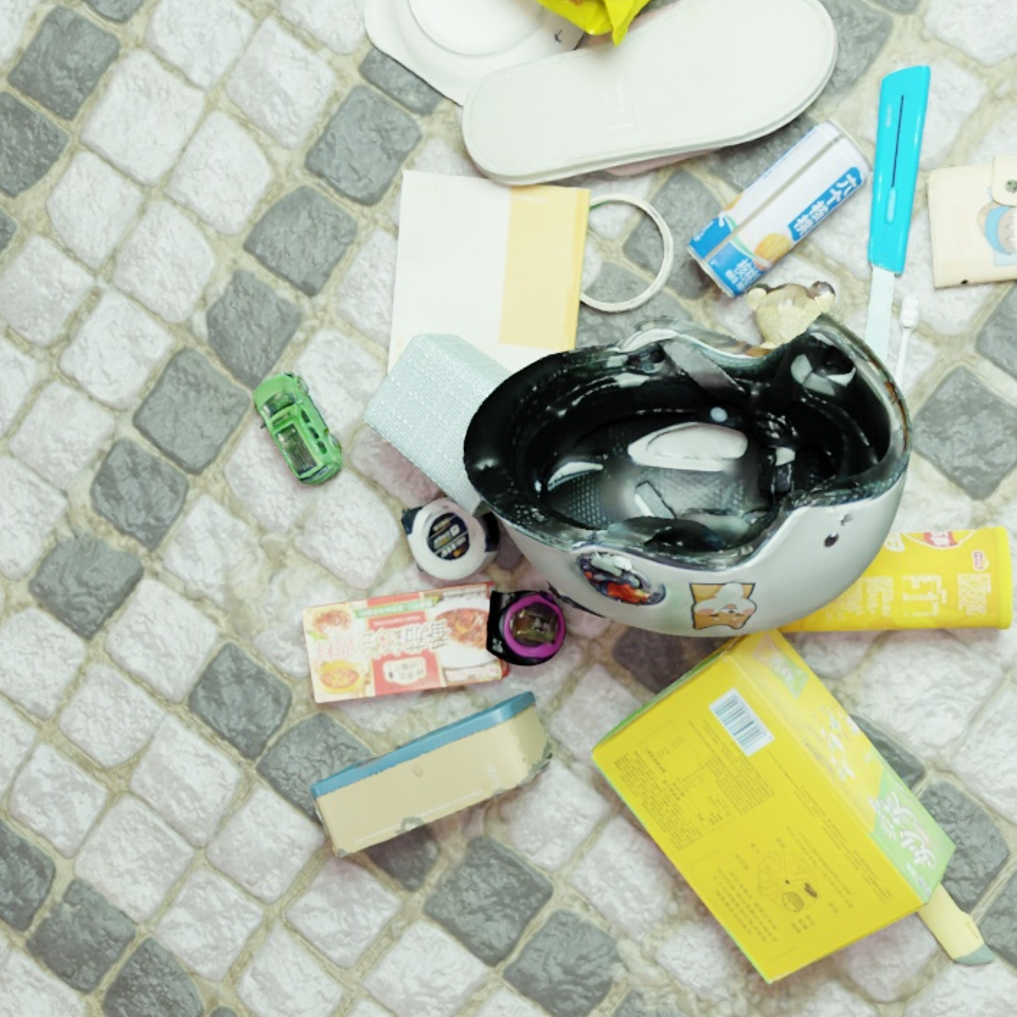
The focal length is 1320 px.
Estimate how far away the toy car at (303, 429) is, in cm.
102.1
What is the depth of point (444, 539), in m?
0.98
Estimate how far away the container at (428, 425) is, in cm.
95.4
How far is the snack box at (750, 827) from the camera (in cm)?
91.8
